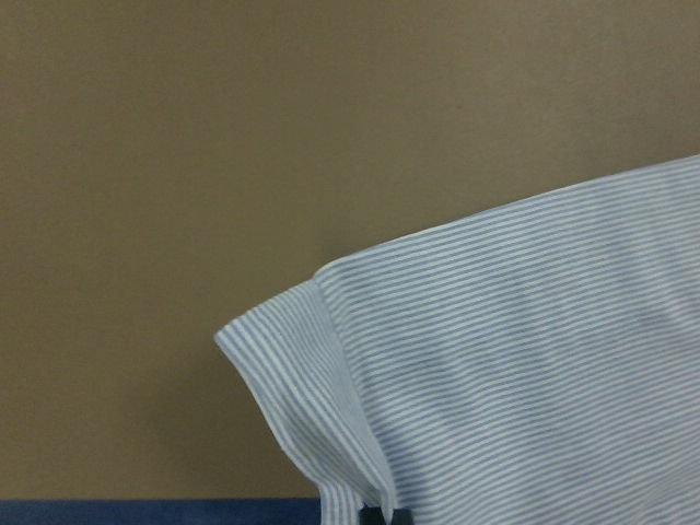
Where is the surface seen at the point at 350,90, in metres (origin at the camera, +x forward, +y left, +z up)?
(0.192, 0.000, 0.066)

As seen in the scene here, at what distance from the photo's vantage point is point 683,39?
0.731 feet

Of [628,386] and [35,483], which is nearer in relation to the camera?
[35,483]

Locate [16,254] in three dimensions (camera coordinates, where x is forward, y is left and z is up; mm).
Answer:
(166, 109, 4)

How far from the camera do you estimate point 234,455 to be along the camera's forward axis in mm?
170

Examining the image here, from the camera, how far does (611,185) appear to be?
0.207 m

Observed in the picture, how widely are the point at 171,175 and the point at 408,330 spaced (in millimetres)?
100

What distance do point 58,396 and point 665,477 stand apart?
0.224 meters

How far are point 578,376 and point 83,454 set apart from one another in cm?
17.7

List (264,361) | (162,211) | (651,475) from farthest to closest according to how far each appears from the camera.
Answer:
(651,475), (162,211), (264,361)

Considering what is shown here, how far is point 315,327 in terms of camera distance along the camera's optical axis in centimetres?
16.7

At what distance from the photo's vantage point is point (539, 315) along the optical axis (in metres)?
0.194

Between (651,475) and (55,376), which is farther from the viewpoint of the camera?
(651,475)

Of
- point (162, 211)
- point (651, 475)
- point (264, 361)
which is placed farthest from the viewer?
point (651, 475)

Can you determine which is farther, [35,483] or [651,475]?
[651,475]

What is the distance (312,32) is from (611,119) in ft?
0.420

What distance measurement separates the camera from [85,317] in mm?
167

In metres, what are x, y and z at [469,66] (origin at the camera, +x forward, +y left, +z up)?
(0.202, -0.047, 0.079)

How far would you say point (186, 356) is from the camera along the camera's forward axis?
0.562 feet

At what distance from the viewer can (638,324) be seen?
202mm

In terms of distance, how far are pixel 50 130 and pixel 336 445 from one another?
0.140 metres

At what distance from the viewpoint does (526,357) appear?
191mm

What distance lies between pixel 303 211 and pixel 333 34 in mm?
70
